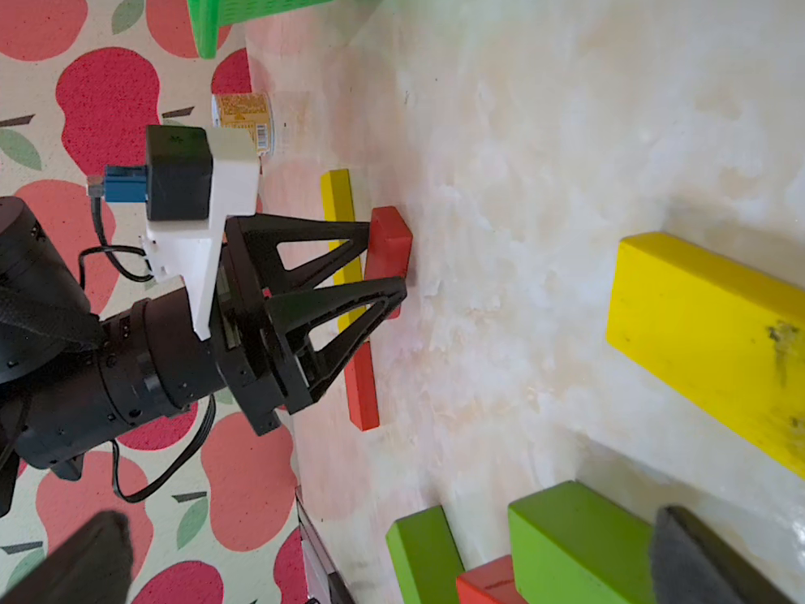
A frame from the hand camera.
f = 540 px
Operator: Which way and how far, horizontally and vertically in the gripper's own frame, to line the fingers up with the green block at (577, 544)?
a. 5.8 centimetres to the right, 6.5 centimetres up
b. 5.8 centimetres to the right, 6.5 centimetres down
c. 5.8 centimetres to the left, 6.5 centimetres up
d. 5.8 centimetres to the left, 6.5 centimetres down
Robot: b
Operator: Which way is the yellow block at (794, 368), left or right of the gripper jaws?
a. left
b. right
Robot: b
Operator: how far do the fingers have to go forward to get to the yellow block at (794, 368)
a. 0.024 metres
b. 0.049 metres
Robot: a
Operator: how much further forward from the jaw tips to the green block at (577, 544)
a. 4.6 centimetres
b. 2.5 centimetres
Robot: a
